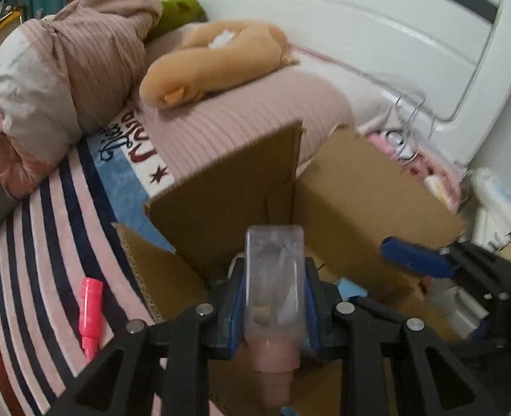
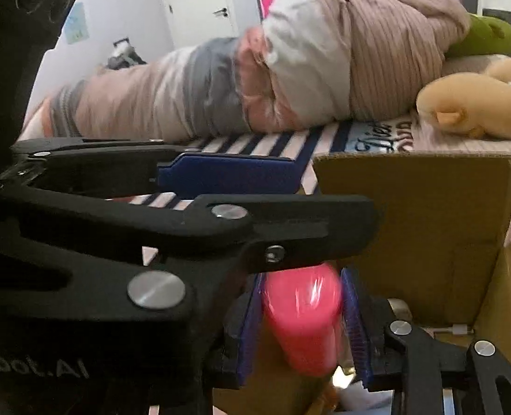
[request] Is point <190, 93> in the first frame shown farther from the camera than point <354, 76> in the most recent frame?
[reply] No
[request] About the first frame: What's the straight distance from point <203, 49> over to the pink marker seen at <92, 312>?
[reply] 459 mm
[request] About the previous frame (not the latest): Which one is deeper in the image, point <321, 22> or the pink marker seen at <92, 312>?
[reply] Point <321, 22>
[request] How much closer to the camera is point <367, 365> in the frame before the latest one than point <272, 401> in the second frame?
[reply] 110 mm
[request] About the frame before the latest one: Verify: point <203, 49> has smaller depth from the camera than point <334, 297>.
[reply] No
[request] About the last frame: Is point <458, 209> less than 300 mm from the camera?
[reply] Yes
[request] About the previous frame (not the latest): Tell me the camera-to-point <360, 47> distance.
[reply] 408 mm
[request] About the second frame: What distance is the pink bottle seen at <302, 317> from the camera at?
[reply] 98 mm
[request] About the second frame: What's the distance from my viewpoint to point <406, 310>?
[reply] 213 mm
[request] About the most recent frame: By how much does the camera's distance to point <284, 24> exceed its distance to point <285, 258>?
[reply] 435 mm
